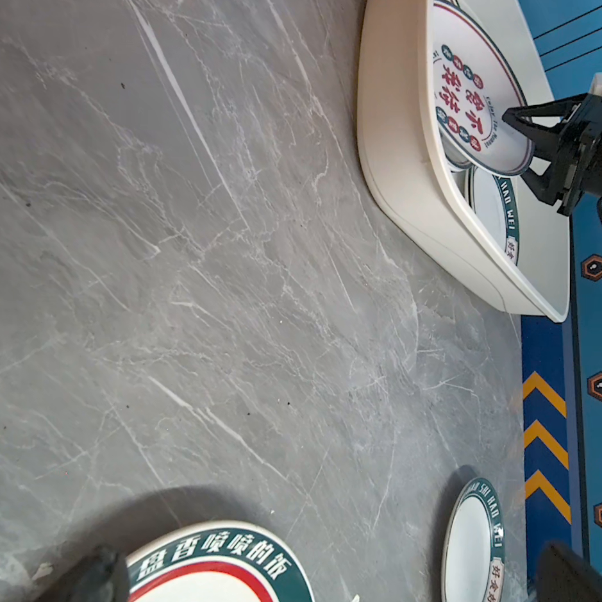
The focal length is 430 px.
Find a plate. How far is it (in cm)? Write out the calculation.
Pixel: (476, 91)
Endpoints: (463, 10), (491, 172)
Apparent span = sqrt((491 - 463)^2 + (172 - 10)^2) = 164 px
Actual span: about 19.2 cm
Depth = focal length * actual span / apparent span = 430 * 19.2 / 164 = 50.3 cm
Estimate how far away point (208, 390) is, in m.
0.262
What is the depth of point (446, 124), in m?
0.467
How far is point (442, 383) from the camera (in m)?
0.505
